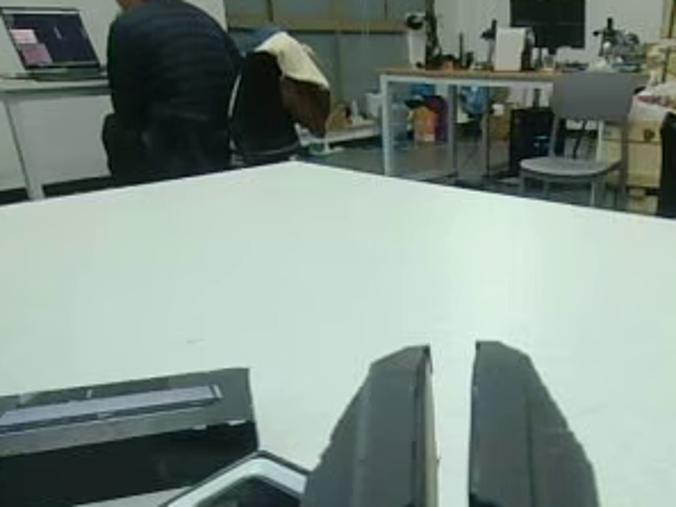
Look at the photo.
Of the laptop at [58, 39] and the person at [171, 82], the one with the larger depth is the laptop.
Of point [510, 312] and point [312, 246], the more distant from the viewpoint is point [312, 246].
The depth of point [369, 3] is 5.4 meters.
